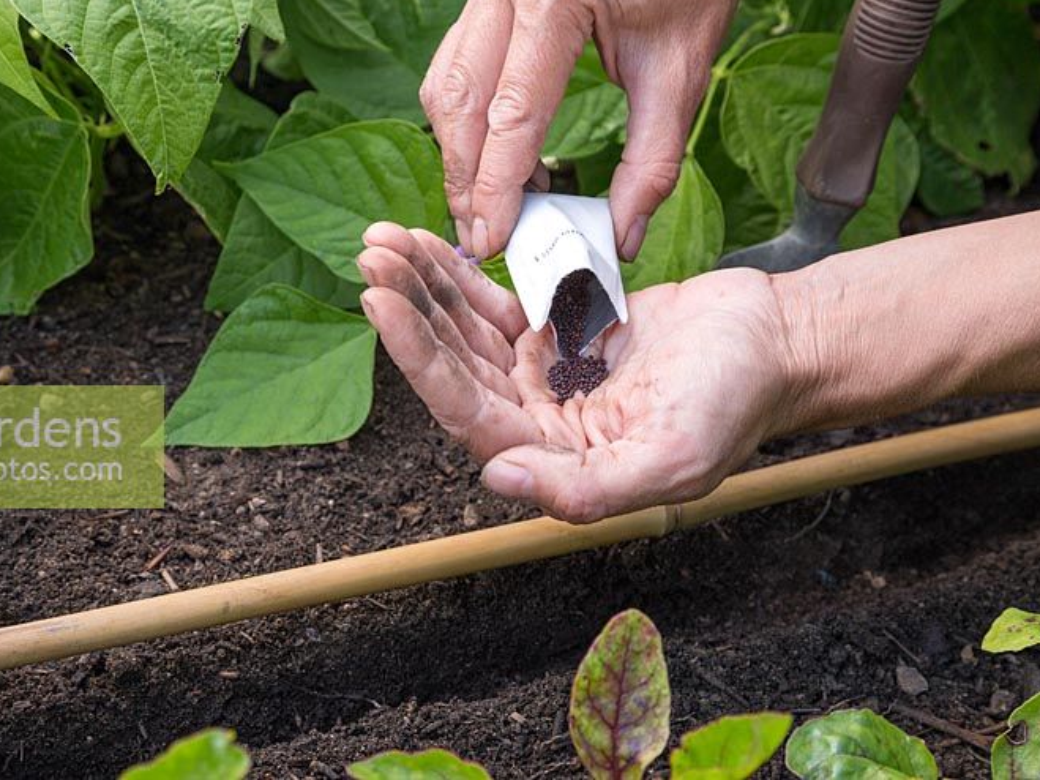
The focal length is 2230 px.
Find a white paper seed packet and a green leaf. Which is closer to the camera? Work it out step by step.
White paper seed packet: pixel (565, 253), depth ~ 74.4 cm
Green leaf: pixel (11, 202), depth ~ 89.2 cm
Compare the depths: 74.4 < 89.2
Closer to the camera: white paper seed packet
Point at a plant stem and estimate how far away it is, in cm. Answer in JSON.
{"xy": [717, 79], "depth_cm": 91.1}
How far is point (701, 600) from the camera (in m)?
0.84
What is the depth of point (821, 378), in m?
0.74
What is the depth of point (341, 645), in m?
0.80
